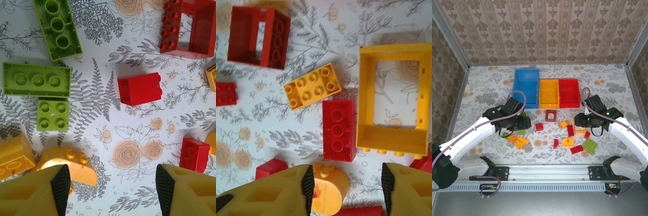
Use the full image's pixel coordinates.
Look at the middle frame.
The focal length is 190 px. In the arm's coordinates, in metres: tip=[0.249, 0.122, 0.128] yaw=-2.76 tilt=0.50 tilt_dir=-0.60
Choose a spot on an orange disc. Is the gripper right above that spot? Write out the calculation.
Orange disc: at (329, 192)
Going straight down, the gripper lands at: (377, 131)
Gap right in the image ≈ -0.046 m
Gap up in the image ≈ -0.061 m
Image right, in the arm's axes = (cos(yaw), sin(yaw)) = (cos(-2.76), sin(-2.76)) = (-0.928, -0.372)
Image up, in the arm's axes = (-sin(yaw), cos(yaw)) = (0.372, -0.928)
Move = gap right × image right + gap up × image up = -0.046 × (-0.928, -0.372) + (-0.061) × (0.372, -0.928) = (0.020, 0.074) m
Goal = tip + move = (0.249, 0.122) + (0.020, 0.074) = (0.269, 0.196) m
Distance to move = √(0.020² + 0.074²) = 0.077 m
Lined up (within 0.02 m)? 0.077 ≥ 0.02, so no
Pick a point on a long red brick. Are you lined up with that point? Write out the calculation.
Long red brick: at (339, 129)
Going straight down, the gripper lands at: (377, 131)
Gap right in the image ≈ -0.038 m
Gap up in the image ≈ 0.003 m
Image right, in the arm's axes = (cos(yaw), sin(yaw)) = (cos(-2.76), sin(-2.76)) = (-0.928, -0.372)
Image up, in the arm's axes = (-sin(yaw), cos(yaw)) = (0.372, -0.928)
Move = gap right × image right + gap up × image up = -0.038 × (-0.928, -0.372) + 0.003 × (0.372, -0.928) = (0.036, 0.011) m
Goal = tip + move = (0.249, 0.122) + (0.036, 0.011) = (0.285, 0.133) m
Distance to move = √(0.036² + 0.011²) = 0.038 m
Lined up (within 0.02 m)? 0.038 ≥ 0.02, so no
